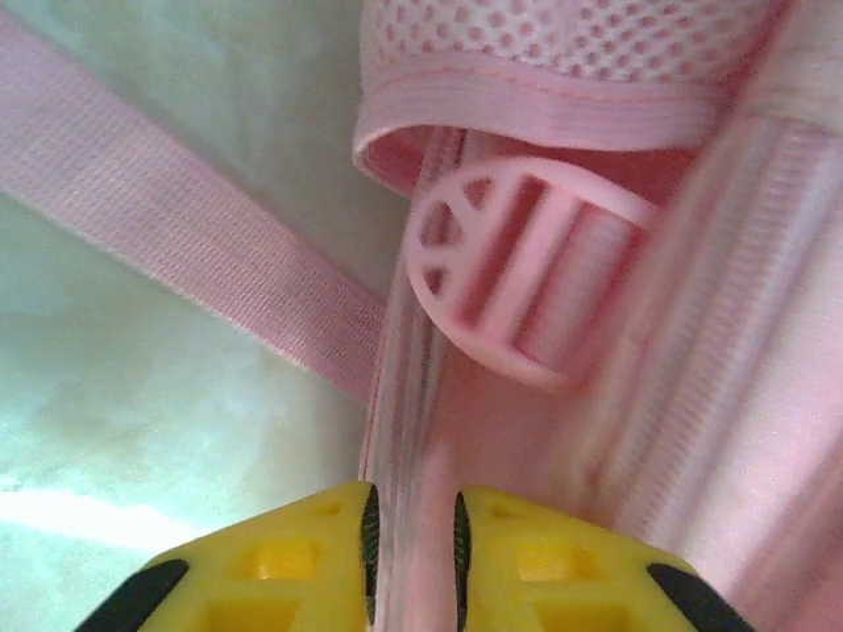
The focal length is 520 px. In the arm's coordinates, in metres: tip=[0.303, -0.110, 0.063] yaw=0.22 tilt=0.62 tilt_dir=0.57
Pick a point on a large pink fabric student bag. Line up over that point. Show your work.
Large pink fabric student bag: pixel (545, 292)
Going straight down, the gripper lands at: (307, 410)
Gap right in the image ≈ 0.013 m
Gap up in the image ≈ 0.041 m
Image right, in the arm's axes = (cos(yaw), sin(yaw)) = (cos(0.22), sin(0.22)) = (0.976, 0.218)
Image up, in the arm's axes = (-sin(yaw), cos(yaw)) = (-0.218, 0.976)
Move = gap right × image right + gap up × image up = 0.013 × (0.976, 0.218) + 0.041 × (-0.218, 0.976) = (0.004, 0.043) m
New position = tip + move = (0.303, -0.110) + (0.004, 0.043) = (0.307, -0.067) m
Distance to move = √(0.004² + 0.043²) = 0.043 m
Lined up before the move (within 0.02 m)? 0.043 ≥ 0.02, so no
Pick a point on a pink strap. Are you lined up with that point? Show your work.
Pink strap: pixel (83, 158)
Going straight down, the gripper lands at: (307, 410)
Gap right in the image ≈ -0.041 m
Gap up in the image ≈ 0.063 m
Image right, in the arm's axes = (cos(yaw), sin(yaw)) = (cos(0.22), sin(0.22)) = (0.976, 0.218)
Image up, in the arm's axes = (-sin(yaw), cos(yaw)) = (-0.218, 0.976)
Move = gap right × image right + gap up × image up = -0.041 × (0.976, 0.218) + 0.063 × (-0.218, 0.976) = (-0.054, 0.053) m
New position = tip + move = (0.303, -0.110) + (-0.054, 0.053) = (0.249, -0.057) m
Distance to move = √((-0.054)² + 0.053²) = 0.076 m
Lined up (within 0.02 m)? 0.076 ≥ 0.02, so no
